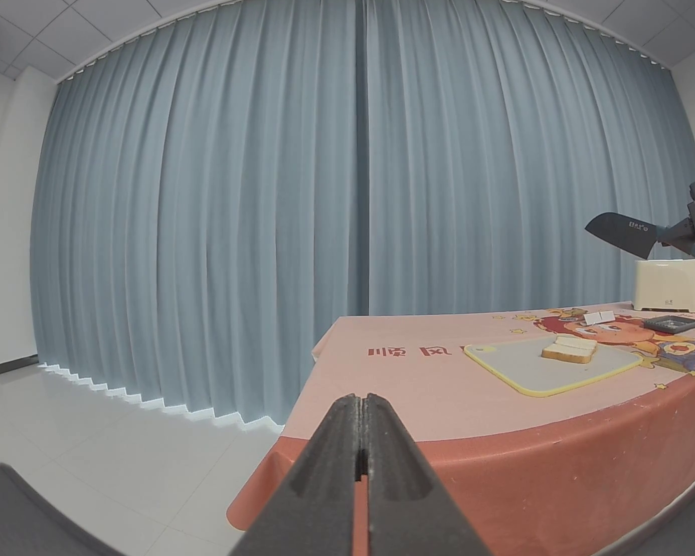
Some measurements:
The spot at pixel (x=308, y=146) is at a depth of 118cm.
The camera sees the spot at pixel (x=542, y=292) at a depth of 117cm.
In this image, the depth of the spot at pixel (x=367, y=69) is roughly 111cm.
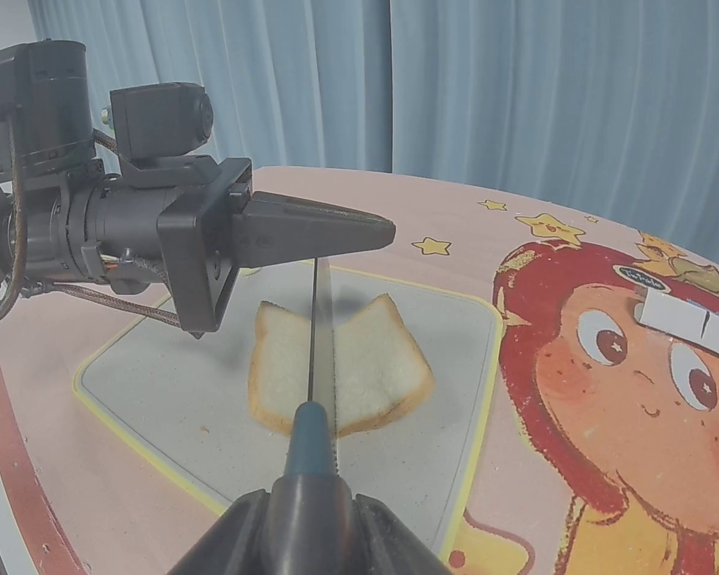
The spot at pixel (x=421, y=168) is at a depth of 96cm.
The camera sees the spot at pixel (x=72, y=547) at a depth of 8cm.
In this image, the depth of the spot at pixel (x=189, y=201) is roughly 10cm.
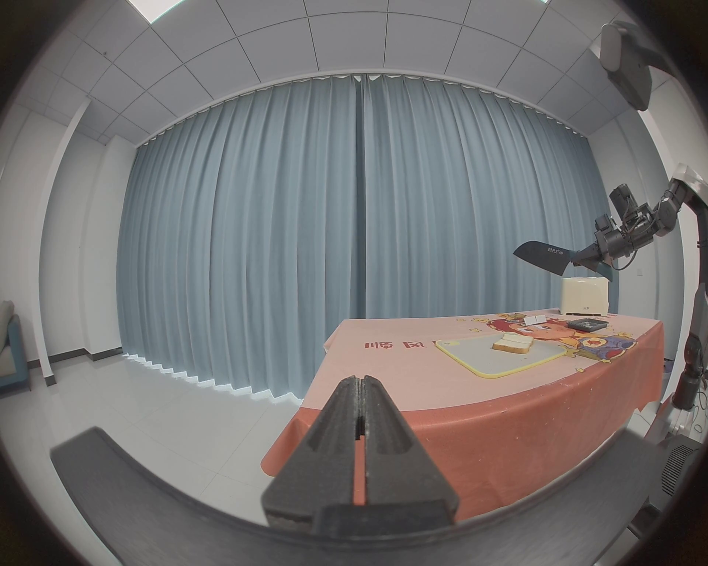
The spot at pixel (x=262, y=246) is at a depth of 126cm.
The camera sees the spot at pixel (x=353, y=126) at a depth of 118cm.
In this image, the depth of the spot at pixel (x=310, y=109) is roughly 120cm.
